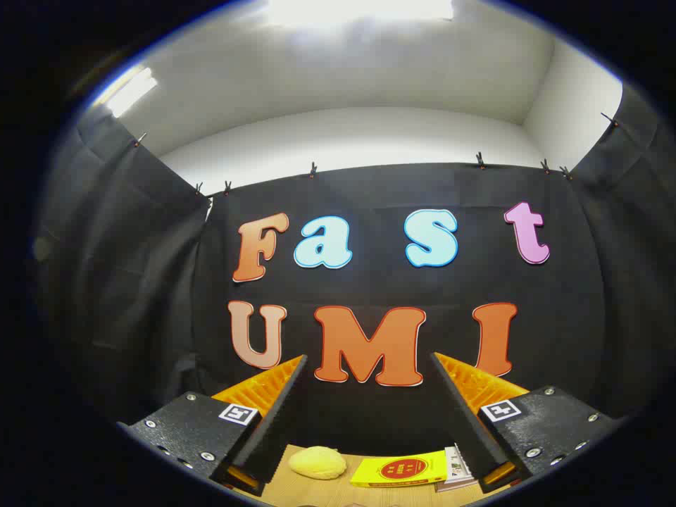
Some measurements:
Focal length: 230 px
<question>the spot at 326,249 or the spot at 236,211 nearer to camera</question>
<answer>spot at 326,249</answer>
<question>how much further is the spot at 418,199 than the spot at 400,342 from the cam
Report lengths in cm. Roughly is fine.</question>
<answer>14</answer>
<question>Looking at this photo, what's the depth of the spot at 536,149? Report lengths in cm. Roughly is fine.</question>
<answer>141</answer>
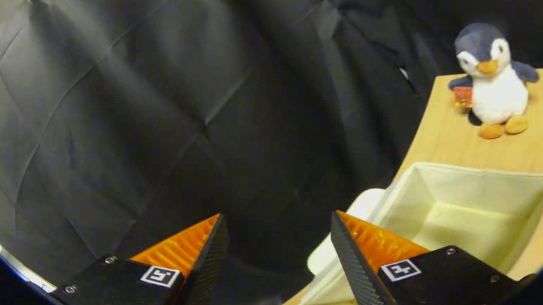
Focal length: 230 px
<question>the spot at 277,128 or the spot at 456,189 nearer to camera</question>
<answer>spot at 456,189</answer>
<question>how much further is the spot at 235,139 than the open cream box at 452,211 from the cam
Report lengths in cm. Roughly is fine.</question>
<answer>37</answer>
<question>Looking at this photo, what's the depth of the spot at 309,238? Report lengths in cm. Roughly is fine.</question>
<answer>76</answer>
